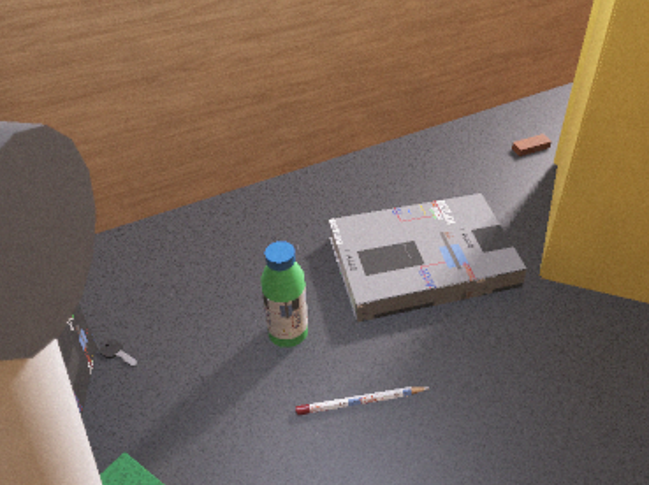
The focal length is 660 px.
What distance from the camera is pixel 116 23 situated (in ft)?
3.474

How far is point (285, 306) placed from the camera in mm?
710

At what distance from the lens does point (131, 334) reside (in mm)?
784

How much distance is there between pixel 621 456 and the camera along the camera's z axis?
646 millimetres

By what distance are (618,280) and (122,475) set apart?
0.579 meters

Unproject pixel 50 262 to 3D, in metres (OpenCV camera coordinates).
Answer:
(-0.098, 0.007, 0.253)

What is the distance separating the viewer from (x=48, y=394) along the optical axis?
290 mm

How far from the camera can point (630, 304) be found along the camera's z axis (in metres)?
0.780

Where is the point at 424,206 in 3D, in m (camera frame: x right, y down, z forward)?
(0.136, -0.049, 0.871)

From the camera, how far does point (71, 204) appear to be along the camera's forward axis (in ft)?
0.863

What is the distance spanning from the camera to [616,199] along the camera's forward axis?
2.281 ft

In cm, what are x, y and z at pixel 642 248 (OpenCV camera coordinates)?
(37.0, 0.8, 72.7)

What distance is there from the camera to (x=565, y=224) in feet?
2.442
